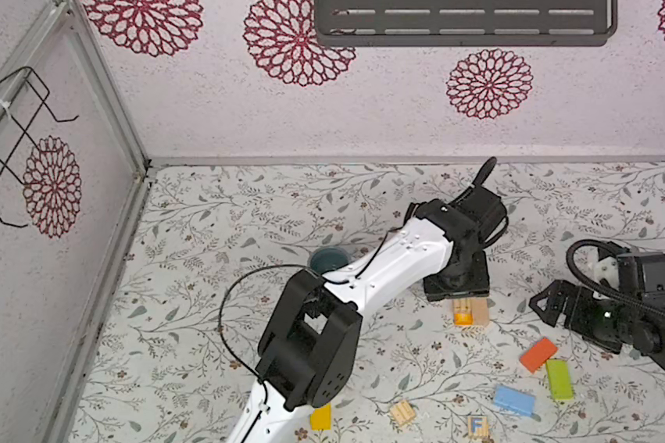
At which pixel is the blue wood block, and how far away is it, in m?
(505, 398), 0.902 m
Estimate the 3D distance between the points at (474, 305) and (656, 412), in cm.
32.2
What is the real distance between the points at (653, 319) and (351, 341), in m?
0.351
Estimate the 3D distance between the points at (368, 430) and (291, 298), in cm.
35.6
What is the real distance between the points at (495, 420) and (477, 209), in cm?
33.4
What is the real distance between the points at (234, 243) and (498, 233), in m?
0.518
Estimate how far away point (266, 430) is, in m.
0.628
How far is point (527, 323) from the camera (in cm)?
100.0
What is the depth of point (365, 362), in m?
0.948
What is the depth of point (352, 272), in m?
0.643
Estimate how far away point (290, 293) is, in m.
0.620
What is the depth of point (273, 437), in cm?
62.5
